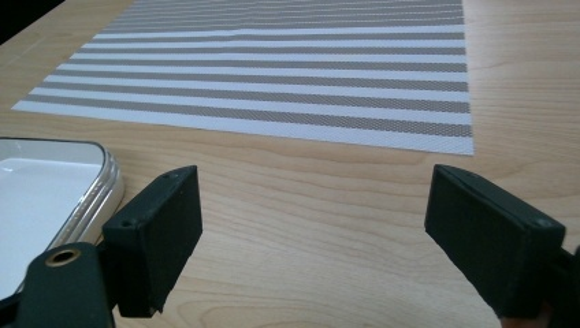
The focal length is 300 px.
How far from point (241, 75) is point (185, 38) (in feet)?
0.394

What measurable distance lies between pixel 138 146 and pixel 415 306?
0.750 feet

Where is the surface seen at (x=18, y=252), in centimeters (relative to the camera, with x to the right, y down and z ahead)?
(-17.9, 5.9, 19.6)

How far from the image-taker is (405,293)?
144 mm

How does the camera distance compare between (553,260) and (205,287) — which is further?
(205,287)

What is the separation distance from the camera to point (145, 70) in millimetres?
320

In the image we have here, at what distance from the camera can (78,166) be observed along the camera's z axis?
23.0 cm

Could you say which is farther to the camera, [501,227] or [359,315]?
[359,315]

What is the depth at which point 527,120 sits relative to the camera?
0.190 metres

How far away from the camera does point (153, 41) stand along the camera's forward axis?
359mm

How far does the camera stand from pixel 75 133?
27.5 cm

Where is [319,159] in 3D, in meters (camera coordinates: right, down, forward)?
(0.020, -0.003, 0.203)

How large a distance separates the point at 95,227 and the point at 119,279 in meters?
0.149

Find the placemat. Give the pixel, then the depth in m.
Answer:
(287, 75), 0.266 m

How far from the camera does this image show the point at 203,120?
251 millimetres

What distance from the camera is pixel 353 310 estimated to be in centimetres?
14.4

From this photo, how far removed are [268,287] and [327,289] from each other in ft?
0.102

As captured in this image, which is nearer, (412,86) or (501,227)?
(501,227)
